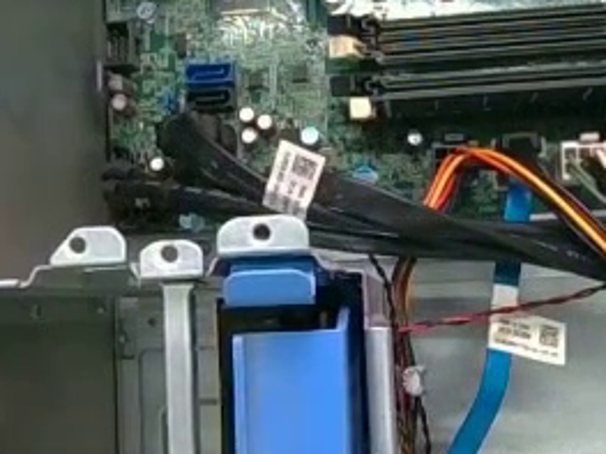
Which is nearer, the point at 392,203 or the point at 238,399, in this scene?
the point at 238,399

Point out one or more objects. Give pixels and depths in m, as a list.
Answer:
- disk (293, 376): 0.170 m

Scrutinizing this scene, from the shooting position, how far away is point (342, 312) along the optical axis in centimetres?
17.8

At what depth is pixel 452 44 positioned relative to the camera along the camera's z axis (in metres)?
0.307

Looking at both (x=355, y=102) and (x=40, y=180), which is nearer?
(x=40, y=180)

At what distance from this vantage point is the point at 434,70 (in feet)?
1.011

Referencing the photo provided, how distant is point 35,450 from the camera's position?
0.824ft

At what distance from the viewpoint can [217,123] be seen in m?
0.311

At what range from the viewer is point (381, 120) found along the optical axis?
31.0 cm

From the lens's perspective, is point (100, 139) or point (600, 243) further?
point (100, 139)

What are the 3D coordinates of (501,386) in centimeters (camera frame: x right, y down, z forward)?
(5.6, 4.5, 25.8)

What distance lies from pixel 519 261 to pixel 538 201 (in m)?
0.023

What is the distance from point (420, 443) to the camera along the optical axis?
0.272 meters

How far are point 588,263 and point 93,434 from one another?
0.166 m

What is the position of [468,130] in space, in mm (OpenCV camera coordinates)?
(55, -32, 304)

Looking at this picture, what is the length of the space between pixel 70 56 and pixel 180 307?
0.482 ft

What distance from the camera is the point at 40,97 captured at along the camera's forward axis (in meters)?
0.265
